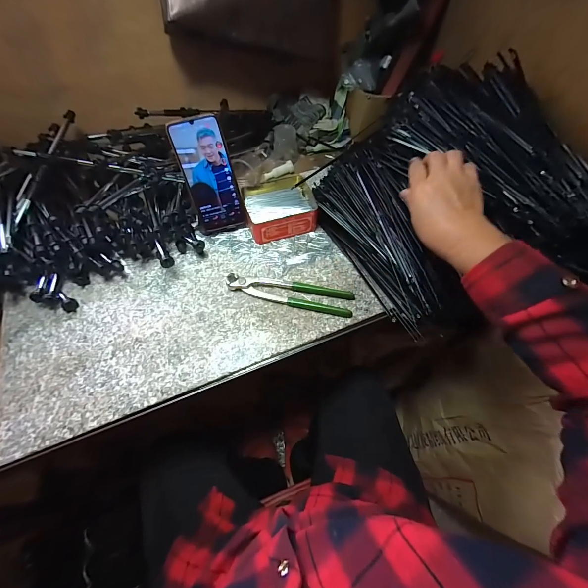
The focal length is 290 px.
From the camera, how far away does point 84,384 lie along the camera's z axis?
1.275ft

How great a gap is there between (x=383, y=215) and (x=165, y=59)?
0.546 metres

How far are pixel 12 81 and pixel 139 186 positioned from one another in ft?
1.014

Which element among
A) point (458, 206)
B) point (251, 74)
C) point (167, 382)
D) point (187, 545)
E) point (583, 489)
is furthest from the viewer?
point (251, 74)

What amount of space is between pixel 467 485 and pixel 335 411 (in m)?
0.459

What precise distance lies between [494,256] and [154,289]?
46.4cm

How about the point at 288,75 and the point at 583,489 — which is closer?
the point at 583,489

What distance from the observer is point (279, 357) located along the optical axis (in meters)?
0.414

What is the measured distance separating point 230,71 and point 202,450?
2.640ft

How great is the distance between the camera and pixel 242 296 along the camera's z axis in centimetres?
45.9

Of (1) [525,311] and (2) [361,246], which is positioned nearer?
(1) [525,311]

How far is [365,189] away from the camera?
19.01 inches

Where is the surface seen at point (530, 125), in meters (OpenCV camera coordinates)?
(0.384, -0.274, 0.466)

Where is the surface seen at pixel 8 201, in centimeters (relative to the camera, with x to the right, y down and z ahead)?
(-50.3, -16.3, 50.4)

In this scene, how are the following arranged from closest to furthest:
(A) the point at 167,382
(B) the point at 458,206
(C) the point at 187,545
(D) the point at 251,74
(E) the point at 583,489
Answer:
1. (E) the point at 583,489
2. (B) the point at 458,206
3. (A) the point at 167,382
4. (C) the point at 187,545
5. (D) the point at 251,74

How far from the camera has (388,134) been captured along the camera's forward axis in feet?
1.617

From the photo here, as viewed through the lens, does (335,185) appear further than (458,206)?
Yes

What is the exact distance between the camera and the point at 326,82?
69.9 centimetres

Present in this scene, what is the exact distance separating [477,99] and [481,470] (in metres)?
0.779

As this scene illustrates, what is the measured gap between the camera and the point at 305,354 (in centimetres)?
102.1

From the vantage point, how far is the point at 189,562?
410 millimetres

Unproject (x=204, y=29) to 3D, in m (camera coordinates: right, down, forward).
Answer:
(-0.148, -0.436, 0.472)

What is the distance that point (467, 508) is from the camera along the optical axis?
71.2 centimetres
